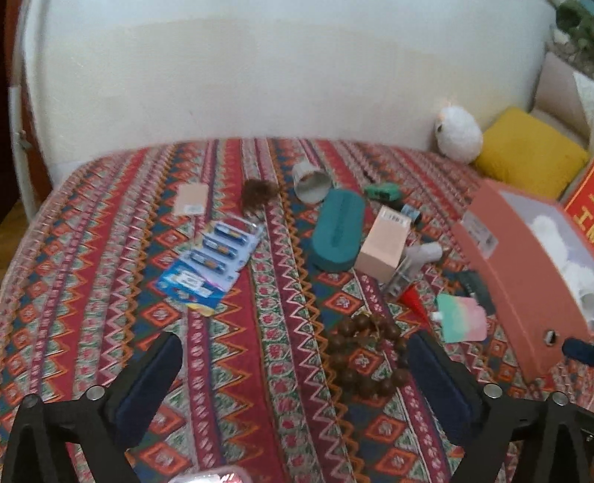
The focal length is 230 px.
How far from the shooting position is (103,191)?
32.9 cm

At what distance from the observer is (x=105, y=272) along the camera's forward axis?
22.5 centimetres

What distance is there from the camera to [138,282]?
8.93 inches

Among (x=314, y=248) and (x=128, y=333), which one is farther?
(x=314, y=248)

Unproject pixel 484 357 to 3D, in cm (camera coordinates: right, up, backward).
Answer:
(24.0, -14.4, -20.6)

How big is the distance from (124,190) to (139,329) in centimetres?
28.2

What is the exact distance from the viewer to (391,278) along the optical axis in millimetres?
266

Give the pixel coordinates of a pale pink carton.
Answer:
[384,245]

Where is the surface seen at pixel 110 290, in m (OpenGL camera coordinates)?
(-0.219, -0.053, -0.211)

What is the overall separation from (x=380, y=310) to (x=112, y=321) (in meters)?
0.299

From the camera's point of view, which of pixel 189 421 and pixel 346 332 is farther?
pixel 346 332

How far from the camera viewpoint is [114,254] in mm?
245

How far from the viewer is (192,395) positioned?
16.2 centimetres

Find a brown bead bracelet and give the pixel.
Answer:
[365,357]

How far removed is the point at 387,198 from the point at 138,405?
426 millimetres

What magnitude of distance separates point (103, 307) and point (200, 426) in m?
0.168

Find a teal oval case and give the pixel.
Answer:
(338,228)

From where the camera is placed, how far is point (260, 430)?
15.1 centimetres

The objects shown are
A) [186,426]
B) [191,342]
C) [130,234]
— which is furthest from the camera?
[130,234]

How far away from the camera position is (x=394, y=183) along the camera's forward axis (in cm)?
45.8
